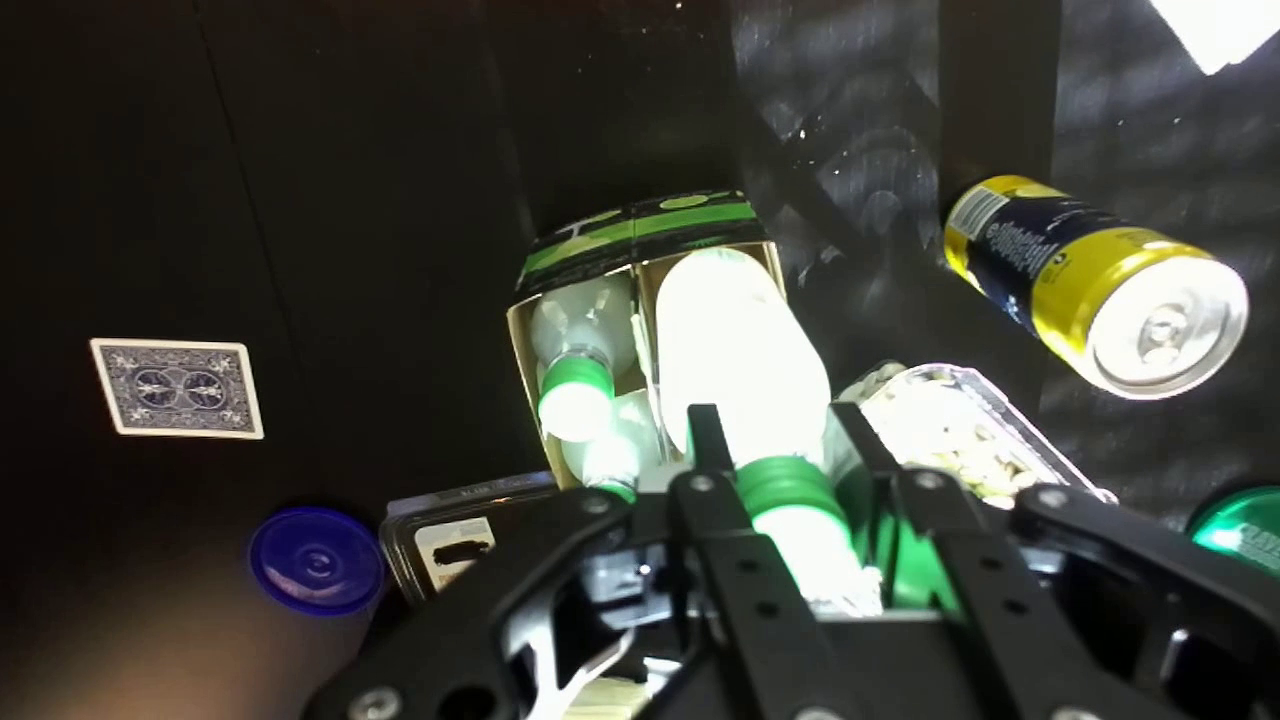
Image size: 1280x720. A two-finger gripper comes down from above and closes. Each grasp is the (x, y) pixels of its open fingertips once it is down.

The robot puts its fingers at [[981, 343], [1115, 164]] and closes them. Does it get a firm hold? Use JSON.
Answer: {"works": false, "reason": "slips"}

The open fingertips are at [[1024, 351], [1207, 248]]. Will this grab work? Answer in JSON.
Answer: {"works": true}

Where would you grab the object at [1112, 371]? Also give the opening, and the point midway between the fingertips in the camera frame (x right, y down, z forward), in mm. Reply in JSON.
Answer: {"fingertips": [[1043, 378], [1190, 213]], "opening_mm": 77, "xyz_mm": [179, -25, 281]}

